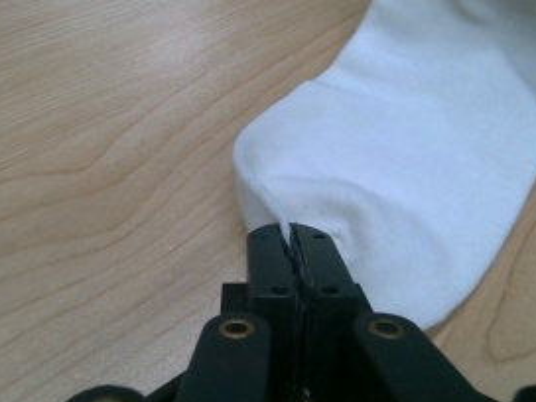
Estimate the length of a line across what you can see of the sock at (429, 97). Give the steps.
Real size ≈ 8.1 cm
Endpoints: (353, 37), (535, 179)
Apparent size = sqrt((535 - 353)^2 + (179 - 37)^2) = 231 px
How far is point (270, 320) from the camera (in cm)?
7.7
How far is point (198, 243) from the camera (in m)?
0.12
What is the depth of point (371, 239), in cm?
10.5
